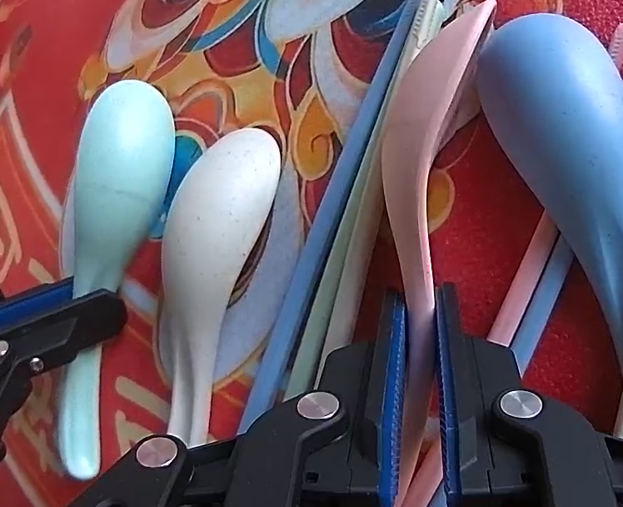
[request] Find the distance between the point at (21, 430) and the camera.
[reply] 21.9 centimeters
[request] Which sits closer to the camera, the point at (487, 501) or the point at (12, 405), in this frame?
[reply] The point at (487, 501)
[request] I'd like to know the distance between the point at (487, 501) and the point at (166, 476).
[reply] 4.8 centimeters
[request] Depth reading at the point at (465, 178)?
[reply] 13.2 centimeters
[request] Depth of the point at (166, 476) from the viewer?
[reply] 7.2 centimeters
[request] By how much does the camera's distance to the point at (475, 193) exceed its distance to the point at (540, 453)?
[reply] 6.3 centimeters
